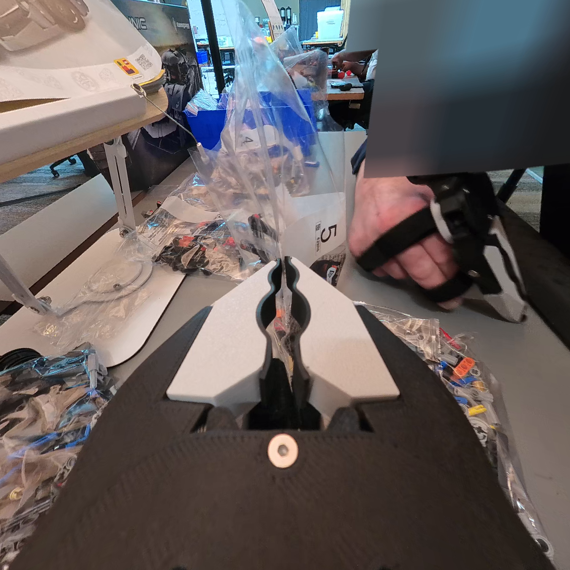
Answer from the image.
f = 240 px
Question: Which is farther from the spot the photo was taken from, the point at (500, 206) or the point at (182, 82)?
Answer: point at (182, 82)

Question: Could you estimate how far the point at (203, 262) is from the camera in millimeters? Digits only.
Answer: 306

Question: I'm wondering how far the point at (203, 262) is from the point at (522, 383). [millimeters] Digits only.
Answer: 338

Question: Depth reading at the point at (2, 504) in millimeters? Digits only.
Answer: 137

Question: Looking at this photo, what's the depth of the point at (522, 383) in millimeters? Digits only.
Answer: 198

Question: Compare the depth of the point at (157, 211) and the point at (392, 244). Which is farther?
Answer: point at (157, 211)

